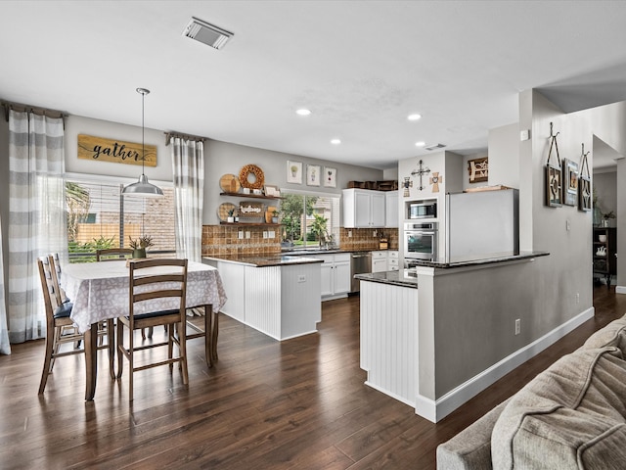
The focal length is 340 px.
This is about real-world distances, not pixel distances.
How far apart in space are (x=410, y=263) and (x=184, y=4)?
5.28 metres

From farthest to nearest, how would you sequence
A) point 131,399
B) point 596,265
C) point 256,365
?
point 596,265
point 256,365
point 131,399

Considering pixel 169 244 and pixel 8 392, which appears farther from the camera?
pixel 169 244

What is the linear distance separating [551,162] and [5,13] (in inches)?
189

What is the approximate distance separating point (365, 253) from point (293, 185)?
184 cm

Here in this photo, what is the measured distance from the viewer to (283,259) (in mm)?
4246

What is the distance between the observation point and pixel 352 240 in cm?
707

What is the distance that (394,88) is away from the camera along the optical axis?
3350mm

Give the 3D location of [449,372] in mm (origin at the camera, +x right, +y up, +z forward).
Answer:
(913, -920, 2299)

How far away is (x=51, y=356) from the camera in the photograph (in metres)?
2.62

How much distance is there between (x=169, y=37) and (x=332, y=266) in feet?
14.0

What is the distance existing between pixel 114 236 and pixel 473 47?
4488 millimetres

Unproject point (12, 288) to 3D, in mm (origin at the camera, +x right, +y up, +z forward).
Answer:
(-3275, -580, 3740)

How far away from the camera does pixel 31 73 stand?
303 cm

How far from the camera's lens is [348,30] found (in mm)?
2375

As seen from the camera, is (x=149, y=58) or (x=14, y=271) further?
(x=14, y=271)

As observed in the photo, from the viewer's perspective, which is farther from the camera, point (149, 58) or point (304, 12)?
point (149, 58)

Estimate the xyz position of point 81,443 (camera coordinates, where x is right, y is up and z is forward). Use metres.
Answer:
(-1.34, -1.20, 1.99)

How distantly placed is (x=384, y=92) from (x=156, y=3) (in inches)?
84.9

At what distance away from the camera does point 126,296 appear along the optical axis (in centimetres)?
268

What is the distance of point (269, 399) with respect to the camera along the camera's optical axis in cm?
249

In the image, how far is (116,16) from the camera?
220 centimetres

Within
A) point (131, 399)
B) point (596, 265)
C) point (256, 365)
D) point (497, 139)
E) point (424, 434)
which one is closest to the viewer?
point (424, 434)
